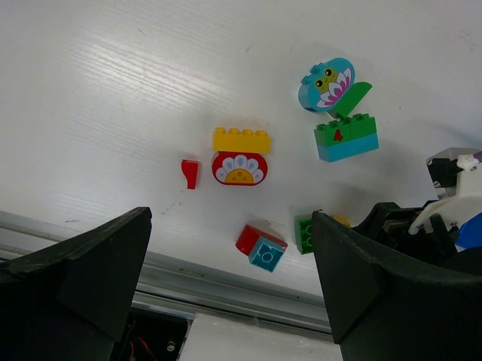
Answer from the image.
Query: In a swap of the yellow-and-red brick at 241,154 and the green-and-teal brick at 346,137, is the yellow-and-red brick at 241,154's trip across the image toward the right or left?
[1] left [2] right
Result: [2] right
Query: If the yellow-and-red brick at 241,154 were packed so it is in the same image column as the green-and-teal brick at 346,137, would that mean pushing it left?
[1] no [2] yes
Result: [1] no
